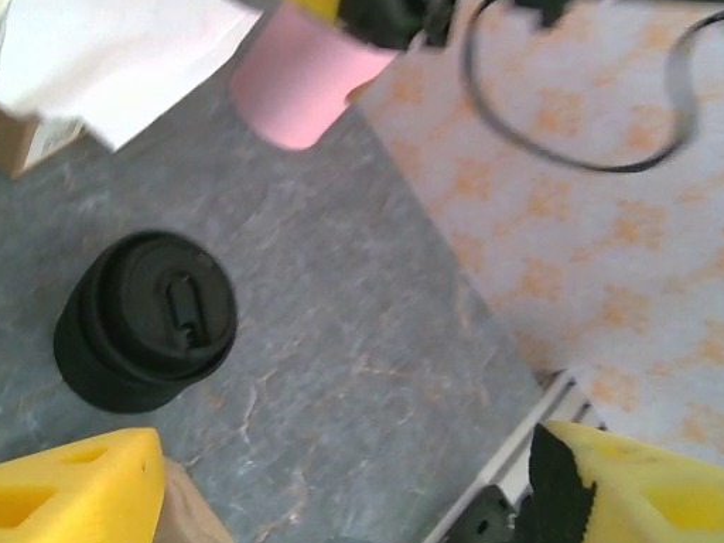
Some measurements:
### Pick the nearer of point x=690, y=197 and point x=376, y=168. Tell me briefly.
Point x=690, y=197, I think.

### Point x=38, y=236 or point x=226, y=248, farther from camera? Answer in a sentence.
Point x=226, y=248 is further.

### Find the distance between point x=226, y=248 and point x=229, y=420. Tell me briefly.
Estimated: 13.6 cm.

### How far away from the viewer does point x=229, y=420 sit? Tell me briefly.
Roughly 37.4 cm.

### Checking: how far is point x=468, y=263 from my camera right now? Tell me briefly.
Roughly 70.4 cm.

